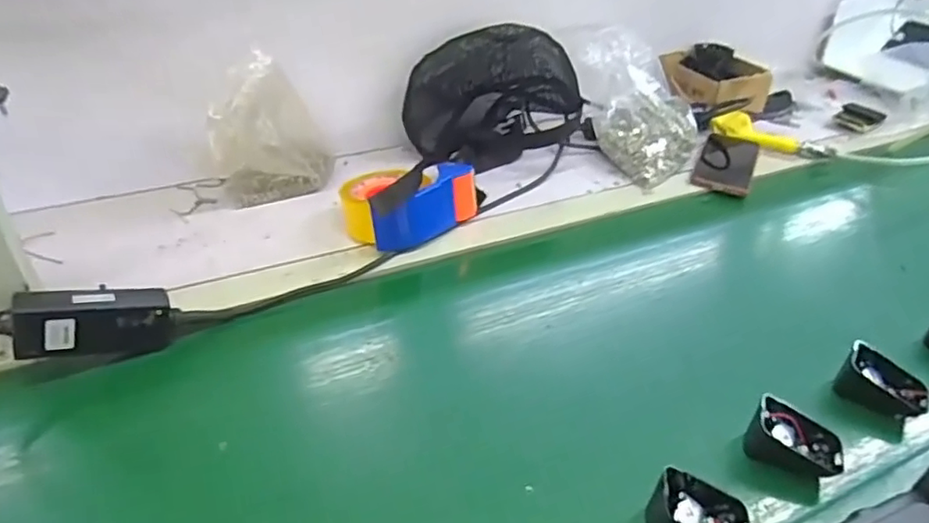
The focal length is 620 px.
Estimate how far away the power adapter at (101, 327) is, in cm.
53.9
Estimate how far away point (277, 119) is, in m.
0.725
